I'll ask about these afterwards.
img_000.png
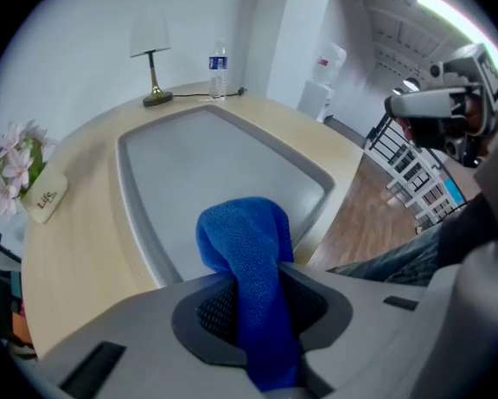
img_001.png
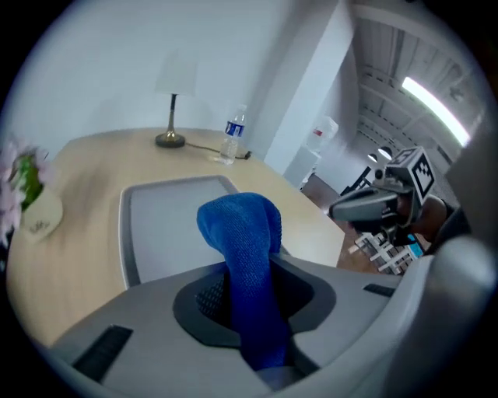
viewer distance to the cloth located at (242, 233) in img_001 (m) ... 0.09
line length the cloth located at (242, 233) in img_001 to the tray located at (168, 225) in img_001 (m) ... 0.18
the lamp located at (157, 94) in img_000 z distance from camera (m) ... 0.38
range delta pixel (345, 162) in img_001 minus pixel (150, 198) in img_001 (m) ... 2.96
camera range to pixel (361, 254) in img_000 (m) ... 0.93
